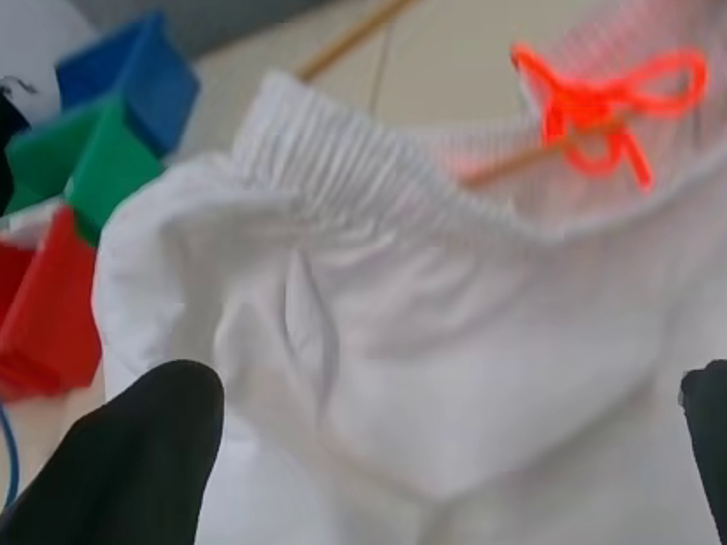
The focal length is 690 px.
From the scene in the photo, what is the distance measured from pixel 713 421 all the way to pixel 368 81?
1.600ft

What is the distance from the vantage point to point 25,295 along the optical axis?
0.48m

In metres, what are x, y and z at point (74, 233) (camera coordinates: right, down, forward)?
(-0.217, -0.028, 0.529)

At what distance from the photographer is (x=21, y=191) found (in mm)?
680

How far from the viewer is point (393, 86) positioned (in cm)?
51.6

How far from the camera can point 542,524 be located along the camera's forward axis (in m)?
0.26

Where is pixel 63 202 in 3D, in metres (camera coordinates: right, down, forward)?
(-0.225, -0.052, 0.531)

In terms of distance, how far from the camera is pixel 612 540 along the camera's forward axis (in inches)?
9.44

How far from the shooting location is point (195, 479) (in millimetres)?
87

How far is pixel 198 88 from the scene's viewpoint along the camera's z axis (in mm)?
721

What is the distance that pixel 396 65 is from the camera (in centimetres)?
53.3

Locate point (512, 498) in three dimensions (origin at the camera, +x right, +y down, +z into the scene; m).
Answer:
(0.059, 0.090, 0.264)

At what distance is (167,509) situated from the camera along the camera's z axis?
7.7 centimetres
